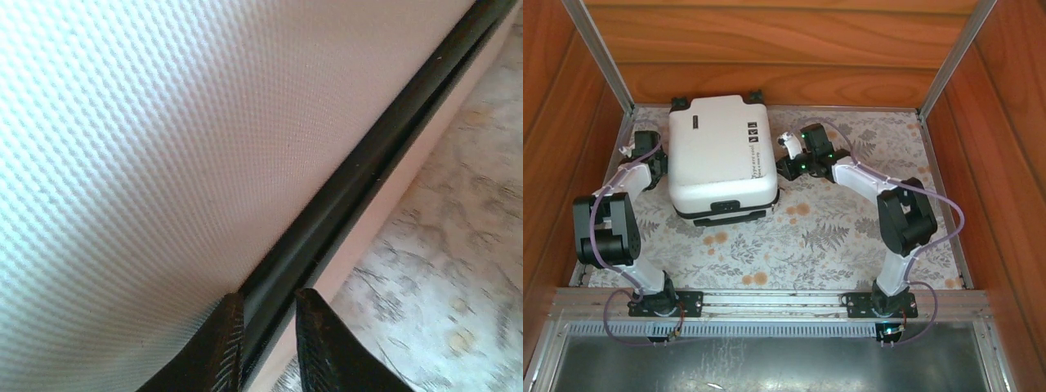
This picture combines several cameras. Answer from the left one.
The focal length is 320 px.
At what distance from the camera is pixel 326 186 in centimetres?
11.9

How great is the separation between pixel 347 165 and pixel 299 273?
0.04 m

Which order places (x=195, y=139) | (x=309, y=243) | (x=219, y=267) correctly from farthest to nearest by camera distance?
(x=309, y=243), (x=219, y=267), (x=195, y=139)

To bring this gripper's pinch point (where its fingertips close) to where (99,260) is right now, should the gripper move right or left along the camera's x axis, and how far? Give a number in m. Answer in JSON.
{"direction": "left", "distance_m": 0.033}

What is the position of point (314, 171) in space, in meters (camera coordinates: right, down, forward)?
(0.018, -0.010, 0.109)

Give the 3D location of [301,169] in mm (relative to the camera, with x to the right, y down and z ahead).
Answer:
(12, -9, 101)

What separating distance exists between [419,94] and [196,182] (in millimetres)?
110

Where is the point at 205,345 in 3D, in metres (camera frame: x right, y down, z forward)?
(-0.011, 0.028, 0.061)

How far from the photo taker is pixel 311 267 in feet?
0.39

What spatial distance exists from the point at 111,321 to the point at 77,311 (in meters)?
0.01

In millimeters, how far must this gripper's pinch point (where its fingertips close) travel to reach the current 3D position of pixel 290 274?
19

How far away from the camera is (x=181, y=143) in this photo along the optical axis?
60 millimetres

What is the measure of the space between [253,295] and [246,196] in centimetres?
4.0

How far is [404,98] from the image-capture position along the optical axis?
0.433 feet

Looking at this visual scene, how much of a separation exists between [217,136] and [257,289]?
0.201ft

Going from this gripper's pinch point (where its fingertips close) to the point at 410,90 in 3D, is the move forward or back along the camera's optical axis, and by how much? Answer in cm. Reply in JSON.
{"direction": "forward", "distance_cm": 3.7}

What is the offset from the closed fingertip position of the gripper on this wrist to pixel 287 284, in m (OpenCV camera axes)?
(0.007, -0.002, 0.017)

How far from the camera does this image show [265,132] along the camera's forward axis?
0.08 m

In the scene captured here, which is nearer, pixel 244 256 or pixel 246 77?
pixel 246 77

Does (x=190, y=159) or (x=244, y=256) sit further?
(x=244, y=256)

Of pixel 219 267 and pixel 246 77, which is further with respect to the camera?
pixel 219 267

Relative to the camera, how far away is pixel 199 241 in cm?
7.9

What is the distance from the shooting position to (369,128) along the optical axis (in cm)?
12.6

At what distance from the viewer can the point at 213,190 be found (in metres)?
0.07

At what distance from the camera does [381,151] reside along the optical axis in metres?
0.13

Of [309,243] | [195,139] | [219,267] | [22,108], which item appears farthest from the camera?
[309,243]
